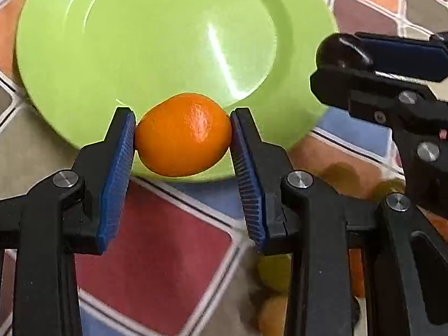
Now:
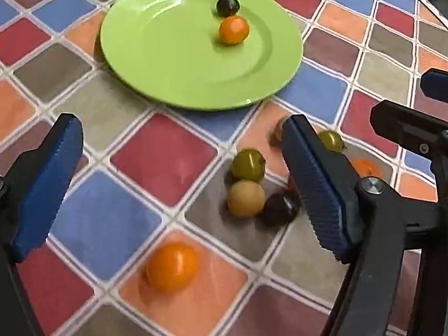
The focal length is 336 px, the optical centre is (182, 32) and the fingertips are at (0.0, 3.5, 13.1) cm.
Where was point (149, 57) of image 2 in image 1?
[99, 70]
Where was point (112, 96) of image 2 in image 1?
[47, 152]
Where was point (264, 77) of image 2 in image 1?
[293, 90]
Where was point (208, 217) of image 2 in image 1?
out of view
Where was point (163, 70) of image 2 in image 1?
[124, 96]
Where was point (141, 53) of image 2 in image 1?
[86, 61]
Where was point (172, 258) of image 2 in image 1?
out of view
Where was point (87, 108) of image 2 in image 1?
[11, 176]
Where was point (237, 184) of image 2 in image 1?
[272, 300]
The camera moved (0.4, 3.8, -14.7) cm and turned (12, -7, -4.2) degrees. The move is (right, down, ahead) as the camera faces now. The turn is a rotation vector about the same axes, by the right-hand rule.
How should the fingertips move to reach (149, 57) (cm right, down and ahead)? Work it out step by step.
Match in image 1: (99, 70)
Lens distortion: small
Corrected for the turn = (99, 70) rotated by (-12, 7, 4.2) degrees = (134, 137)
Parallax in y = 137 − 57 = 80 px
Pixels from centre = 137 − 32 = 105 px
Depth = (focal length × move down − pixels from centre × move ahead) ÷ parallax = (336 × 3.8 − 105 × (-14.7)) ÷ 80 = (1276.8 − (-1543.5)) ÷ 80 = 2820.3 ÷ 80 = 35.3 cm
Right of the camera = (x − centre x) × depth ÷ focal length = (149 − 182) × 35.3 ÷ 336 = -3.5 cm
Down from the camera = (y − centre y) × depth ÷ focal length = (57 − 32) × 35.3 ÷ 336 = 2.6 cm
From the fingertips = (right, down, depth) − fingertips = (-3.5, 2.6, 35.3) − (0.0, 3.5, 13.1) = (-3.5, -0.9, 22.2) cm
Between the fingers? no
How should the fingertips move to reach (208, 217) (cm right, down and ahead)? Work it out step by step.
Match in image 1: out of view, so can't triangulate
Estimated depth ≈ 22.1 cm
Right of the camera ≈ 2.0 cm
Down from the camera ≈ 13.7 cm
From the fingertips = (right, down, depth) − fingertips = (2.0, 13.7, 22.1) − (0.0, 3.5, 13.1) = (2.0, 10.2, 9.0) cm
Between the fingers? no
